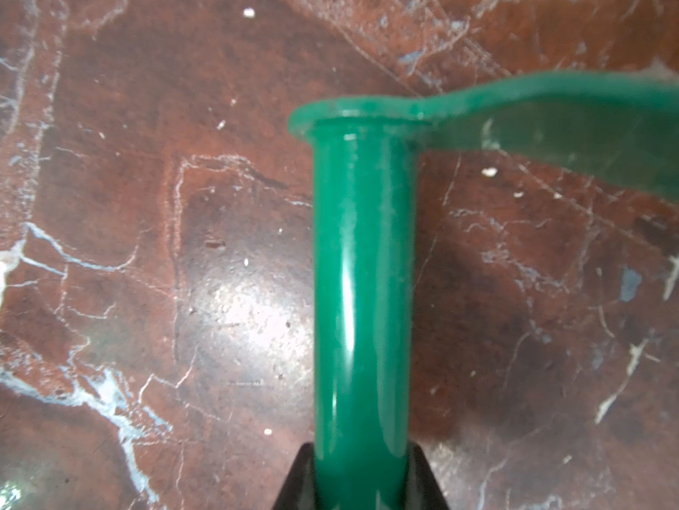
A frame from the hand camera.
Question: From this vantage point, how far off is the surface at column 320, row 198, in cm? Return JSON.
Answer: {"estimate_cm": 7.3}

Question: How far from the camera would you say the surface at column 413, row 466 is, in cm? Return JSON.
Answer: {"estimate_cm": 8.0}

Question: For this image, is the camera closer to the surface at column 39, row 330 or not, when compared with the surface at column 565, row 301? Return JSON.
Answer: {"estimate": false}

